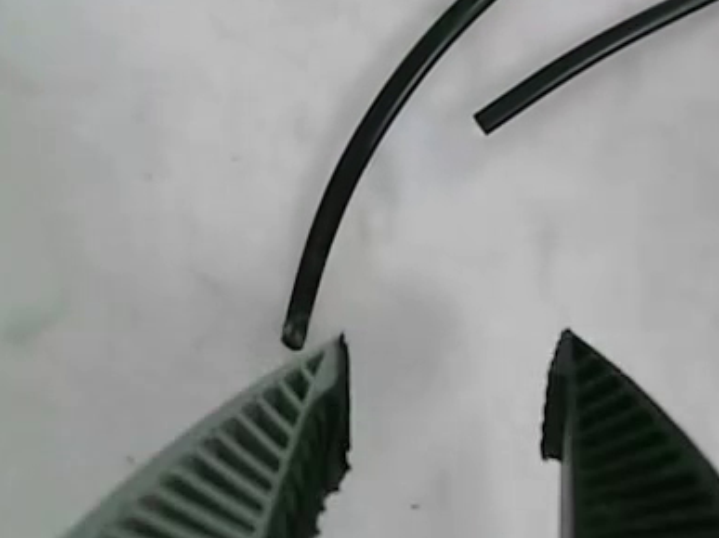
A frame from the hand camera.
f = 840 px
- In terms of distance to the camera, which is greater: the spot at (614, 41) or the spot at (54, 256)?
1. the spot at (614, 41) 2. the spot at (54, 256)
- 2.
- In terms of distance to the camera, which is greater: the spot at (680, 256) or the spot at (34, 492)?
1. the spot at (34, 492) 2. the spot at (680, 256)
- 1.
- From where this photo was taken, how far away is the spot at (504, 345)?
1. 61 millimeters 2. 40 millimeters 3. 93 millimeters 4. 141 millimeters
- 4.
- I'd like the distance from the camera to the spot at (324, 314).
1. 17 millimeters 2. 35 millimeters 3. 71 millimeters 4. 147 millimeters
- 4.
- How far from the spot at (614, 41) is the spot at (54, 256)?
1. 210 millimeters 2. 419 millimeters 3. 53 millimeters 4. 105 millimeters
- 4.
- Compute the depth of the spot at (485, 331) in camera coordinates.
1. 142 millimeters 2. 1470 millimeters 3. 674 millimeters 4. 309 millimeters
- 1.
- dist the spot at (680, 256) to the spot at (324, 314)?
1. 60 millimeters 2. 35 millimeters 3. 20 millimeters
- 1.
